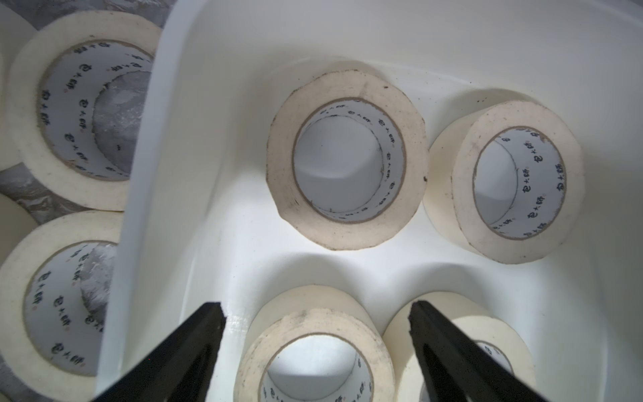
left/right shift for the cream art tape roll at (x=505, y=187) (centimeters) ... right by 17.5
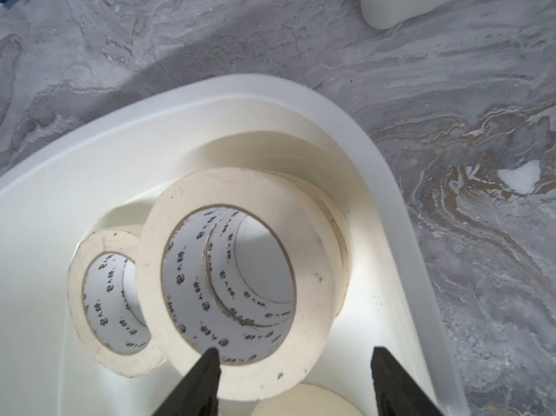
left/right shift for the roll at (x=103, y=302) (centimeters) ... left by 18.1
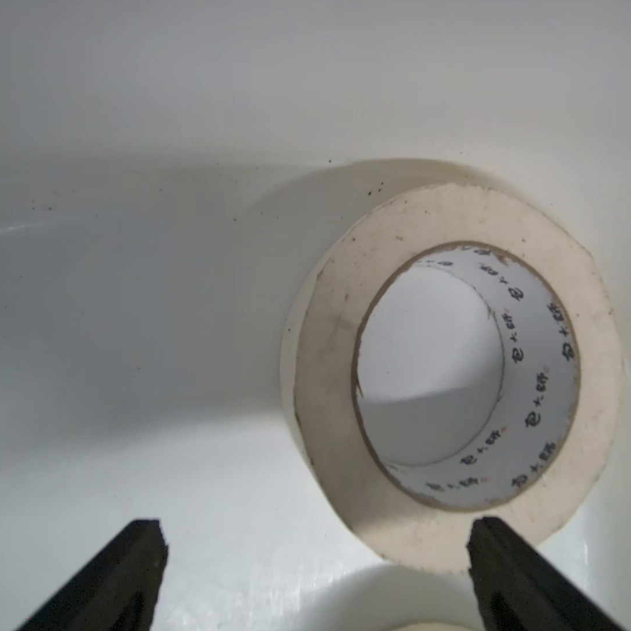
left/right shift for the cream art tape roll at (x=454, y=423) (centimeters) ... right by 5.7
